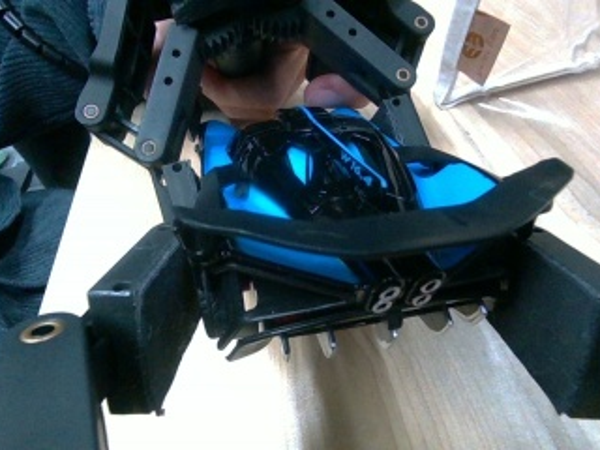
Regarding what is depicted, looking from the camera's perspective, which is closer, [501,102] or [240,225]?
[240,225]

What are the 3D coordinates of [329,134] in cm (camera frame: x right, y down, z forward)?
(0.7, -2.1, 9.6)

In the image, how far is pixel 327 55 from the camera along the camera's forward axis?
150 mm

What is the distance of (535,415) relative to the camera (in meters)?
0.125

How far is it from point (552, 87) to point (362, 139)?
198 mm

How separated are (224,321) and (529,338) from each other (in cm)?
6.2

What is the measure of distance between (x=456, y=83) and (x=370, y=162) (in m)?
0.180

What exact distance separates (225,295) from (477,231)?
0.050m

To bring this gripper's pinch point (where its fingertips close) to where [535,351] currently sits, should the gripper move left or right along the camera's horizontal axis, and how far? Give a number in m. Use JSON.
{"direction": "right", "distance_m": 0.038}

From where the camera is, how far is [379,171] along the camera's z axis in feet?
0.305

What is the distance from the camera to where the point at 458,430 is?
0.412 feet

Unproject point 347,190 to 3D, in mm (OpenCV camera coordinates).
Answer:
(11, -8, 91)

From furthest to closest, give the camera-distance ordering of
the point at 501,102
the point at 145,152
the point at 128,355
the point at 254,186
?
the point at 501,102, the point at 145,152, the point at 254,186, the point at 128,355

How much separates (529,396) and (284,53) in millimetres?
168

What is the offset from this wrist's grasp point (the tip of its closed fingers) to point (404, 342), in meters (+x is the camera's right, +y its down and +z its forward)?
(0.028, 0.036, 0.035)

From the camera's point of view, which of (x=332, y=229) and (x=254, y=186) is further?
(x=254, y=186)

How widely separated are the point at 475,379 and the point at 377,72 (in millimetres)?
109

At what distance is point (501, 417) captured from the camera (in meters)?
0.126

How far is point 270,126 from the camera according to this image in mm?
107

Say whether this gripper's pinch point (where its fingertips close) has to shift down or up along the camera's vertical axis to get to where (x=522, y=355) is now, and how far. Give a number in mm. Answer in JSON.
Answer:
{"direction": "down", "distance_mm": 21}

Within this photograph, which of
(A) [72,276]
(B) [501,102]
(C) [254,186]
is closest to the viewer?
(C) [254,186]

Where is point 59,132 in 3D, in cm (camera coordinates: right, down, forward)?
(-22.0, -8.5, 37.0)

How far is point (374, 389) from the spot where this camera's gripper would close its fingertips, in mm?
58

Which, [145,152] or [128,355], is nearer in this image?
[128,355]

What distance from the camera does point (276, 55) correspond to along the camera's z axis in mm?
188

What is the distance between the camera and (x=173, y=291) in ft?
0.257

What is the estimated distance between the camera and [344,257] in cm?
6.8
